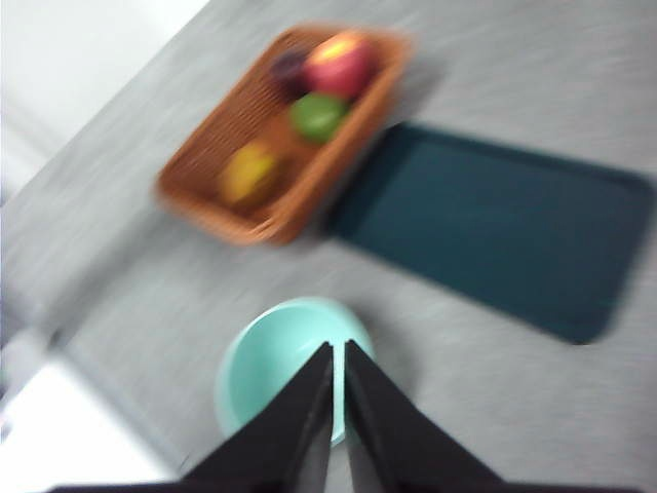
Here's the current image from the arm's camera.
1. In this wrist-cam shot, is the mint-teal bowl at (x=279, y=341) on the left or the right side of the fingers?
left
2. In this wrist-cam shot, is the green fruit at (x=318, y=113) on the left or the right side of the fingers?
left
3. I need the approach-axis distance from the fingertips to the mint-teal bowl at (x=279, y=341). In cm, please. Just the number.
23.8
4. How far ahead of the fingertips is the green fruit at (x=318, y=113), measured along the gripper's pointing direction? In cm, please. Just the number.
39.7
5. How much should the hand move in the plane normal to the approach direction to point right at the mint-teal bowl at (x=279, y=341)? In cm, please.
5.0 to the left and 15.0 down
